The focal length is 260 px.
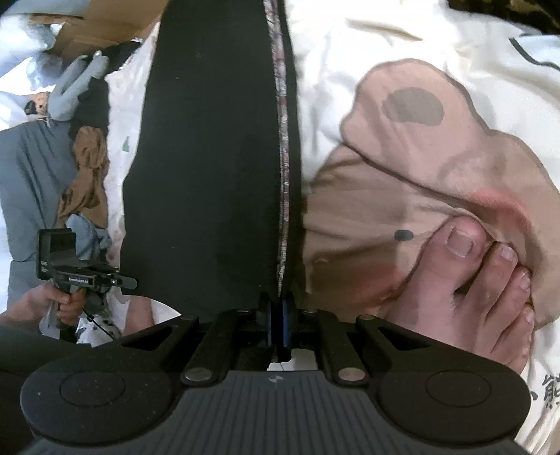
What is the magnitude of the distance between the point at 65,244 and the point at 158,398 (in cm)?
41.8

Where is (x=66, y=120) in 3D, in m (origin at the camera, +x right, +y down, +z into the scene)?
(-0.671, -0.383, 0.568)

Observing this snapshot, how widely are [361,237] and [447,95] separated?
95 millimetres

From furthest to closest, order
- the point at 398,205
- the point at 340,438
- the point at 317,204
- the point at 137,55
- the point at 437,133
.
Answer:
the point at 137,55
the point at 317,204
the point at 398,205
the point at 437,133
the point at 340,438

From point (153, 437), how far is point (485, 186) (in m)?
0.150

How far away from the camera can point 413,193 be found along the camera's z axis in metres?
0.124

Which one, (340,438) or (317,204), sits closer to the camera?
(340,438)

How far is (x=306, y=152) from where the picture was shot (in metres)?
0.159

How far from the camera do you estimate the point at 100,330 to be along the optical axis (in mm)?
544

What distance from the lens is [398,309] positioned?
0.133 metres

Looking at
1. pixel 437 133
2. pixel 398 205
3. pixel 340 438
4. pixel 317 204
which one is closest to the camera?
pixel 340 438

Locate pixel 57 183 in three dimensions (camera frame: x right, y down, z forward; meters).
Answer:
(-0.731, -0.188, 0.631)

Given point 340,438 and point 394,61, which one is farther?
point 394,61

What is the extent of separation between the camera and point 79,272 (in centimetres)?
29.6

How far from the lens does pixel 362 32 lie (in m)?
0.119

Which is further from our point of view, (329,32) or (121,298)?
(121,298)

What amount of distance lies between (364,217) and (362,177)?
0.91 inches

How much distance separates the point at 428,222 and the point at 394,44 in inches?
4.16

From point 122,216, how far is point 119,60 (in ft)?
1.659

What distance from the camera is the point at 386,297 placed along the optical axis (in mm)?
144

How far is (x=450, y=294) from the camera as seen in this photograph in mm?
112

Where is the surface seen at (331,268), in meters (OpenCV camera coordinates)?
(0.035, 0.018, 0.158)

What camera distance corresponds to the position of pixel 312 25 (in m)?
0.145
